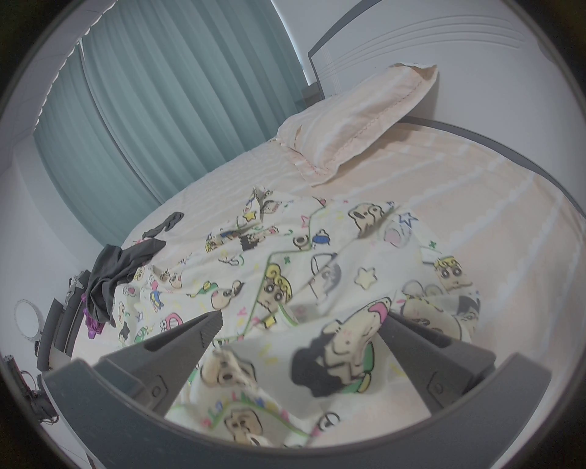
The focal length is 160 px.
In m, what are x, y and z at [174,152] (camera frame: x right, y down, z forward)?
(-1.050, -0.730, 1.107)

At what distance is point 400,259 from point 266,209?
20.7 centimetres

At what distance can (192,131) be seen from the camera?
1.041 meters

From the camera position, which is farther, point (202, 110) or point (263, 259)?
point (202, 110)

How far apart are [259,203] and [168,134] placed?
4.832 ft

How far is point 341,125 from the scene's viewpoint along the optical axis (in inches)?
11.11

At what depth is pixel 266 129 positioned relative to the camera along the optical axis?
120.9cm

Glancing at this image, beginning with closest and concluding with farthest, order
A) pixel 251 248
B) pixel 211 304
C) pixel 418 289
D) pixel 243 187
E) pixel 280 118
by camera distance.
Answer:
pixel 418 289, pixel 211 304, pixel 251 248, pixel 243 187, pixel 280 118

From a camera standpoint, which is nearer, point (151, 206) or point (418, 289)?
point (418, 289)

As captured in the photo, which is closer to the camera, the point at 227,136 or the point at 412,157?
the point at 412,157

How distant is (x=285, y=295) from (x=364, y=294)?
0.246 feet

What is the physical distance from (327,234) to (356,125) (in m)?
0.273

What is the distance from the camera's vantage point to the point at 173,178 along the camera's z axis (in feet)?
4.079

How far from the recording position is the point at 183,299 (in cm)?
18.7

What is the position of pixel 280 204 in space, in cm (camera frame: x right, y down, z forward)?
(-1.8, -4.7, 24.7)

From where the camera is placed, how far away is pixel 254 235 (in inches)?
9.12

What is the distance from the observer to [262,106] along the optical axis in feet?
3.550

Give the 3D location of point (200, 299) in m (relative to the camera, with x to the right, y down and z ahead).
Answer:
(-0.114, 0.081, 0.172)

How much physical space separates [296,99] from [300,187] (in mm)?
1347

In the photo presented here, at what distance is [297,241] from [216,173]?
33.38 inches

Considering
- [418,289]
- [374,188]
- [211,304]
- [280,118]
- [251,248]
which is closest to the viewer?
[418,289]

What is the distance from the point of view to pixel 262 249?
0.625ft

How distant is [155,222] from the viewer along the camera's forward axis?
69.5 centimetres
